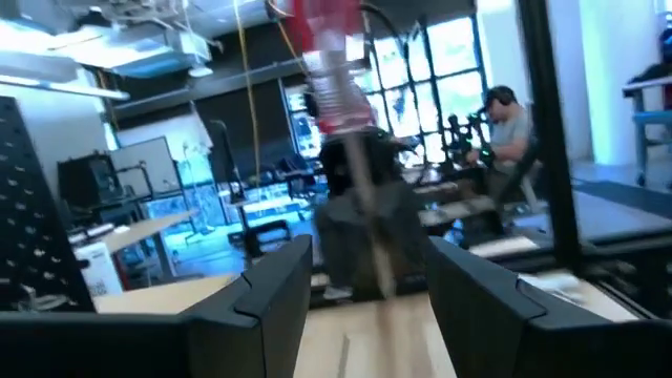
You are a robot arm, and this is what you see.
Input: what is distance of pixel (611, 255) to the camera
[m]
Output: 0.567 m
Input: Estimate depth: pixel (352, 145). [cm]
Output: 25.6 cm
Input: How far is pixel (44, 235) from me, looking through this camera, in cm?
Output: 36.6 cm
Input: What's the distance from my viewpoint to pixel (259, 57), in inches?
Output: 196.8 in
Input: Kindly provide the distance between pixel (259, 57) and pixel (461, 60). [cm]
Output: 285.6 cm
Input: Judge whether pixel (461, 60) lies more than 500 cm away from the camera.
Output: no
